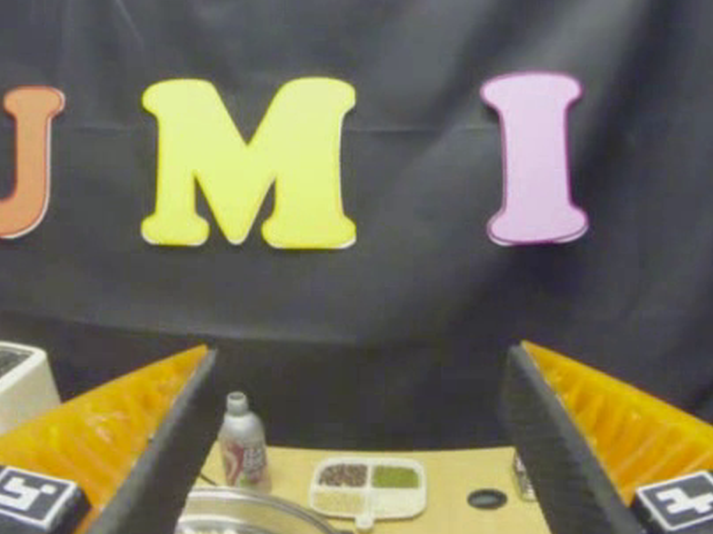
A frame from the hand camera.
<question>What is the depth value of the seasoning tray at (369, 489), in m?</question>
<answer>0.797 m</answer>
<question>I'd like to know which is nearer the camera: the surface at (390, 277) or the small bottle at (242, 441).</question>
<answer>the small bottle at (242, 441)</answer>
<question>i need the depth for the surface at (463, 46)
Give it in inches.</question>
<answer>33.7 in</answer>
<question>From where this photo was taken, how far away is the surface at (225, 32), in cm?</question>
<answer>88.7 cm</answer>
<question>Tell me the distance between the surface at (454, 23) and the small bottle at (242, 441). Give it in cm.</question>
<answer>79.4 cm</answer>
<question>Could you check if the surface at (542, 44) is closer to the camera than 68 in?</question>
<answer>yes</answer>
